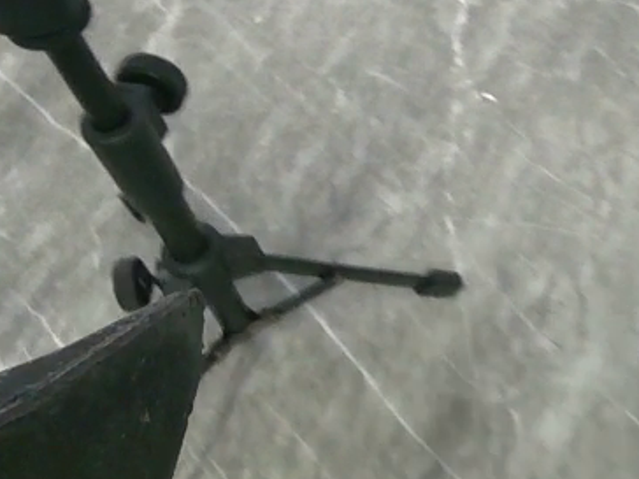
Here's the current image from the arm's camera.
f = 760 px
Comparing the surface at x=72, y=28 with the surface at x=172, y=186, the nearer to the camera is the surface at x=72, y=28.
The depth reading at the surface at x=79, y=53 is 0.202 m.
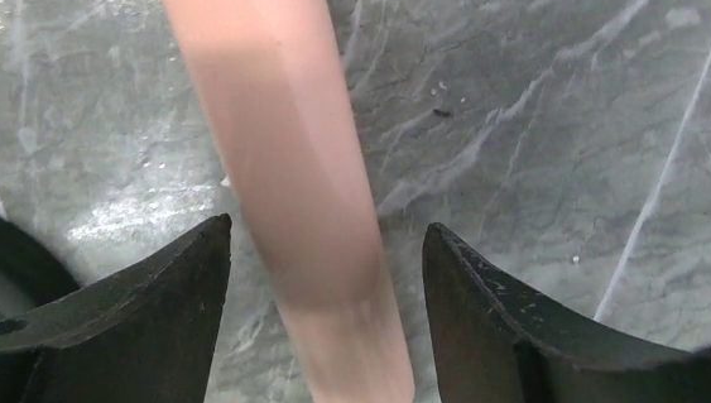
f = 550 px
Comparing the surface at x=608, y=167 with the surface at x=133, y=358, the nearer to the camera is the surface at x=133, y=358.
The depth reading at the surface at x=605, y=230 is 0.169 m.
